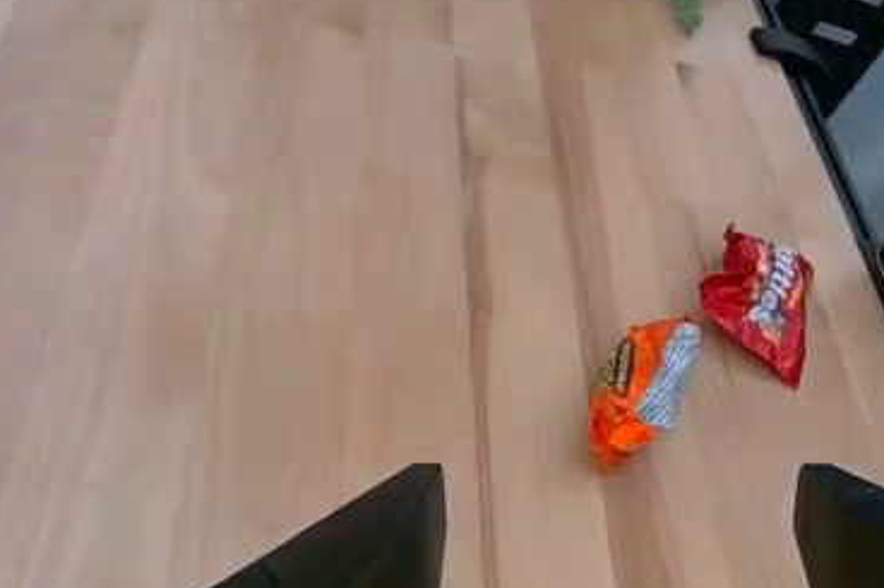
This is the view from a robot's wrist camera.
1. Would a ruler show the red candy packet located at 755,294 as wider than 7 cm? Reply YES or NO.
NO
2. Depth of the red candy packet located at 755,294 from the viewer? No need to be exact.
0.36 m
